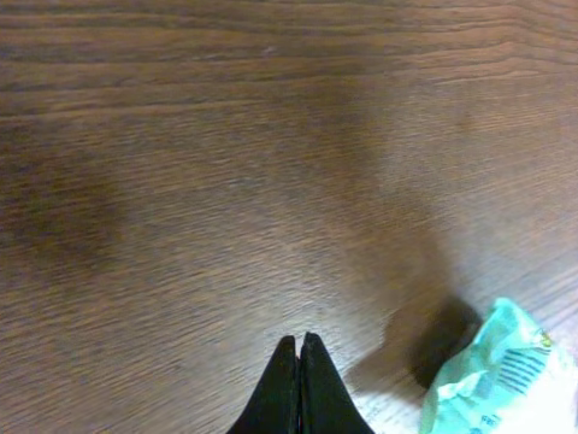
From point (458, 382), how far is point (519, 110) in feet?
0.480

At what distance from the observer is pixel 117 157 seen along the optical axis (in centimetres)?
11.4

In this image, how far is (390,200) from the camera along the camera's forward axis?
6.62 inches

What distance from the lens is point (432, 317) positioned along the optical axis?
0.630 ft

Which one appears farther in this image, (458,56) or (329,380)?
(458,56)

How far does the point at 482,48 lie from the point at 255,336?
0.559 feet

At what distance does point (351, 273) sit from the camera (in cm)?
16.2

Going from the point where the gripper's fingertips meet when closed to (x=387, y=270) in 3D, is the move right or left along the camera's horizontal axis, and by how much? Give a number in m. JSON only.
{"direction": "right", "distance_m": 0.041}

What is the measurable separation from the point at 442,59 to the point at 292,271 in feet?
0.385

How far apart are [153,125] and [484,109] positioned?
0.160 meters

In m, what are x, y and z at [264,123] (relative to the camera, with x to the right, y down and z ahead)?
(-0.008, -0.032, 0.135)

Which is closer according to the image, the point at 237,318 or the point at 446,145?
the point at 237,318

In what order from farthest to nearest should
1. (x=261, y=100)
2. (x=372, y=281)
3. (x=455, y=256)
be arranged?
(x=455, y=256), (x=372, y=281), (x=261, y=100)

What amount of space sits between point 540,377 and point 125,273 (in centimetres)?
17.7

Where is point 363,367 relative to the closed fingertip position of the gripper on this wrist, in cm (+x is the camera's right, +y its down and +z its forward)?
(3.0, 3.3, 7.7)

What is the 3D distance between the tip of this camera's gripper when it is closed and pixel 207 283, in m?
0.049

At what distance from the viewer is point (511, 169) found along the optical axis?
210 mm

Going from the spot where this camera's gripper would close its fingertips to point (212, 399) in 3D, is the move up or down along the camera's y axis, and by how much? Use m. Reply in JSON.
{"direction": "down", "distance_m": 0.030}

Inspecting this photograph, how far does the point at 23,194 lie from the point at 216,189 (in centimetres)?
5.2

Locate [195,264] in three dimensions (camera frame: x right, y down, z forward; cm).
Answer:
(-3.0, 1.6, 12.9)

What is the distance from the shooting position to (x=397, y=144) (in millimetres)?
167

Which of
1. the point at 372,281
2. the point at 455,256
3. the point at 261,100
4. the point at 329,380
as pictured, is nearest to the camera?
the point at 329,380

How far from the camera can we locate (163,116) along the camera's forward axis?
11.9cm

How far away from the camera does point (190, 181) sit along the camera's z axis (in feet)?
0.410

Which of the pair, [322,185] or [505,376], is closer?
[322,185]

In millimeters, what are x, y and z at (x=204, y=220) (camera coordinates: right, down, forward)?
(-28, 1, 129)

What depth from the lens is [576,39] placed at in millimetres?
227
